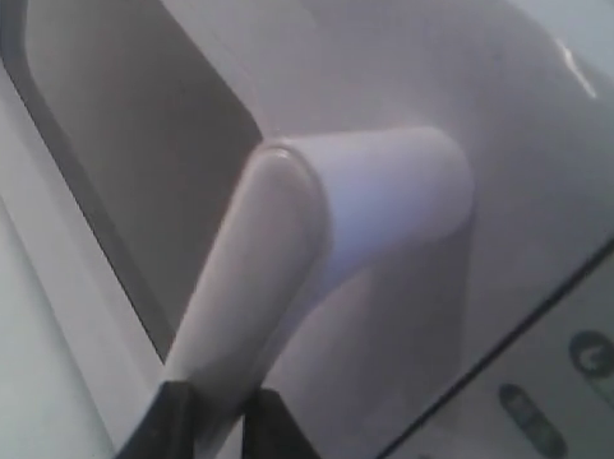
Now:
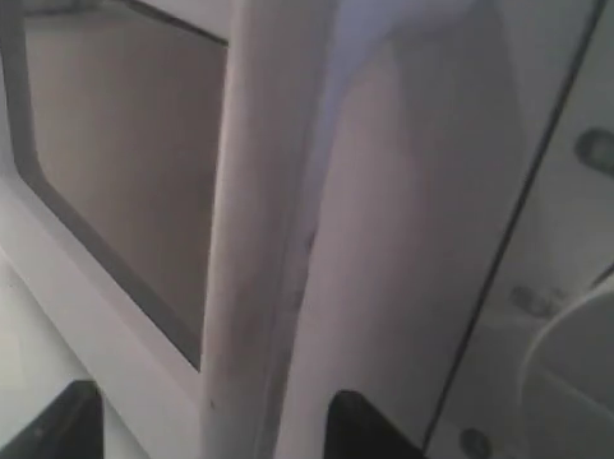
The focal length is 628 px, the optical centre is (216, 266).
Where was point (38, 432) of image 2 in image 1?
on the gripper
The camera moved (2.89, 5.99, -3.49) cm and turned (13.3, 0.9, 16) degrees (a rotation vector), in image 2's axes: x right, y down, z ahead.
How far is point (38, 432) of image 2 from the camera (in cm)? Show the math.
In image 1: it moves with the camera, so can't triangulate
Depth by eye ≈ 9.4 cm
